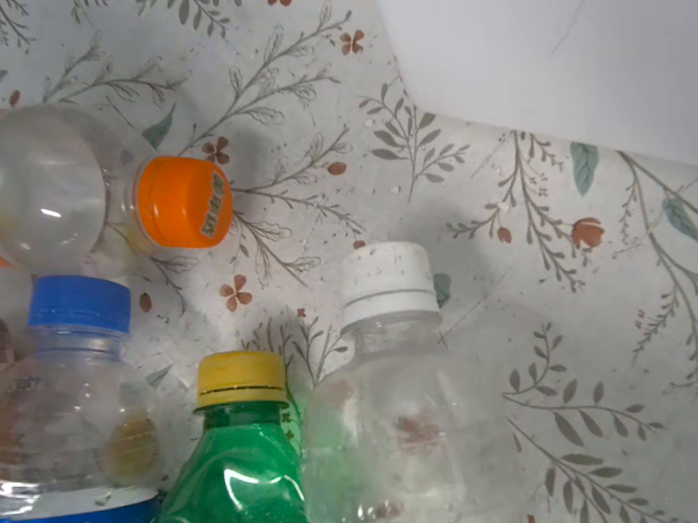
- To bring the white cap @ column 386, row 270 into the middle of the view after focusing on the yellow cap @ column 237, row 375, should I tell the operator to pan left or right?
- right
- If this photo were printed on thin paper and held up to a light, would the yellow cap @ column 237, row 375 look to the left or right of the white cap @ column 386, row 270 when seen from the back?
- right
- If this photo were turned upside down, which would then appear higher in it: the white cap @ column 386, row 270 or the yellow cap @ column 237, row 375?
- the yellow cap
